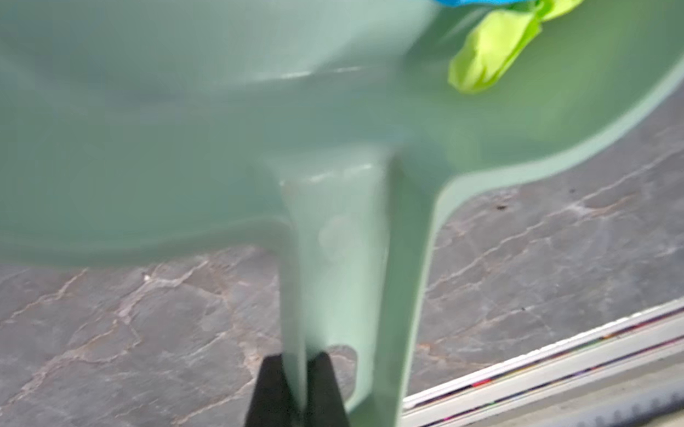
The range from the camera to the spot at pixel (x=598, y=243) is 15.7 cm.
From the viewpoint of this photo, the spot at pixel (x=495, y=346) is 19.6 cm away.
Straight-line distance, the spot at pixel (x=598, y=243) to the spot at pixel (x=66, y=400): 23.4 cm.
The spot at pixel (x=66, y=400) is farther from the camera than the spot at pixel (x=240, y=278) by 3.2 cm.
